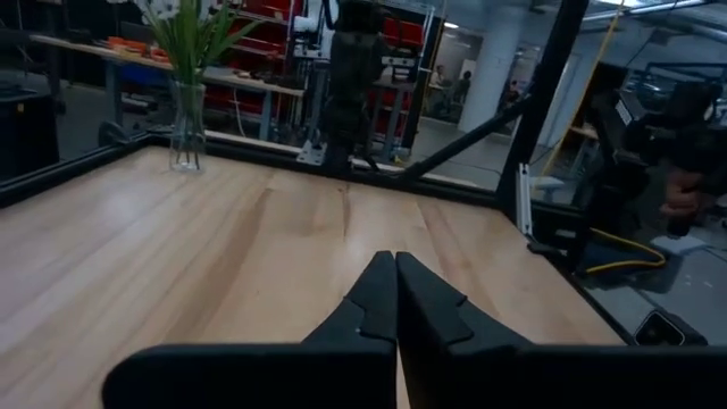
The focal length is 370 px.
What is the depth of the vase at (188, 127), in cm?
58.7
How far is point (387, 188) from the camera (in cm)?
76.2
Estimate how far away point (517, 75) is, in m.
4.639
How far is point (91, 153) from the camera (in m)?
0.560
